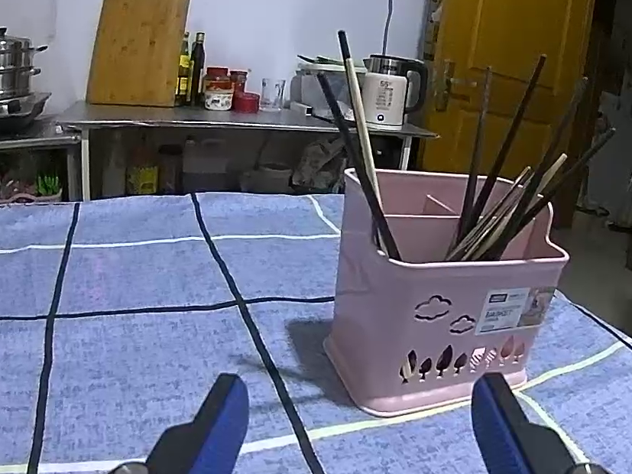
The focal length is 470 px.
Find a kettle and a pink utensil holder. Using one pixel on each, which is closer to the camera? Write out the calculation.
Kettle: pixel (387, 92), depth ≈ 140.1 cm
Pink utensil holder: pixel (421, 327), depth ≈ 28.4 cm
Compare the depths: 28.4 < 140.1
Answer: pink utensil holder
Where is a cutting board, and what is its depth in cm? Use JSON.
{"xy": [136, 54], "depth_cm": 136.5}
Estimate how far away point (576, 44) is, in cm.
177.3
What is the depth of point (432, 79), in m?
1.576
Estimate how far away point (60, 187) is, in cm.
111.3
